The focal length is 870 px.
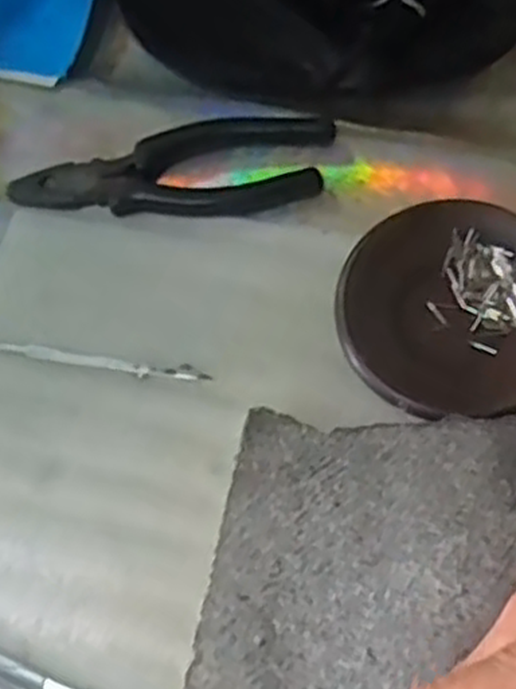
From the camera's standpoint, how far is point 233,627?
1.039 ft

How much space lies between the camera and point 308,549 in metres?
0.327

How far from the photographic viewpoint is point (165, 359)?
421 millimetres

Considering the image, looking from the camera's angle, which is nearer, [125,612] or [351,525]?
[351,525]

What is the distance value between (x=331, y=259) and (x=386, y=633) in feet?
0.649

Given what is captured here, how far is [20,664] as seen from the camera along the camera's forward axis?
0.368m

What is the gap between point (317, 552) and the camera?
32.6 cm

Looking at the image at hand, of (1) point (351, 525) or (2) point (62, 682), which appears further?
(2) point (62, 682)

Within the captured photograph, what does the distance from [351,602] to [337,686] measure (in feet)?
0.097

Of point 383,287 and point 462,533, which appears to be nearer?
point 462,533

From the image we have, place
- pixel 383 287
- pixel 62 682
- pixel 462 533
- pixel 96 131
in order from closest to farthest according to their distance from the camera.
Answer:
1. pixel 462 533
2. pixel 62 682
3. pixel 383 287
4. pixel 96 131

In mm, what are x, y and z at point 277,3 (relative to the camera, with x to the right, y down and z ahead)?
(11, -181, 467)

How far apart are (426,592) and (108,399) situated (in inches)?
6.99

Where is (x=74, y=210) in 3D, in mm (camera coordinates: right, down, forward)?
(-93, -68, 454)

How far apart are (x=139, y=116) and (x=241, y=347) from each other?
153 millimetres

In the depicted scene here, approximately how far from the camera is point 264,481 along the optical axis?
339 millimetres

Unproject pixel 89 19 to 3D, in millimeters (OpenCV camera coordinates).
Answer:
(-98, -189, 519)

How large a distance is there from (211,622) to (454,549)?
9.4 cm

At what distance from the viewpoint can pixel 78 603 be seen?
0.376 m

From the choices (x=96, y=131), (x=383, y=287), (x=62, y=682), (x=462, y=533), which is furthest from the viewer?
(x=96, y=131)

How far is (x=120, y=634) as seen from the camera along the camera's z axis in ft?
1.220

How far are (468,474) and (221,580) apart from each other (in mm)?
103

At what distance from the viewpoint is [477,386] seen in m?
0.401
